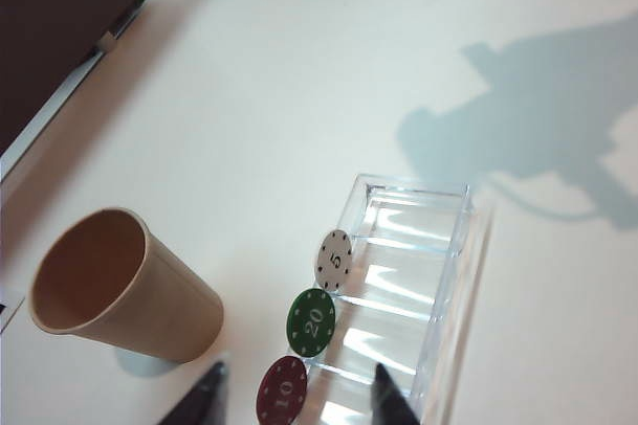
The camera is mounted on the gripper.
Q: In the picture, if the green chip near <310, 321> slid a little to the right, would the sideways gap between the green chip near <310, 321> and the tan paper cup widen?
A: yes
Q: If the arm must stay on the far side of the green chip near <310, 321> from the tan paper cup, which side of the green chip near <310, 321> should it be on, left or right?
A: right
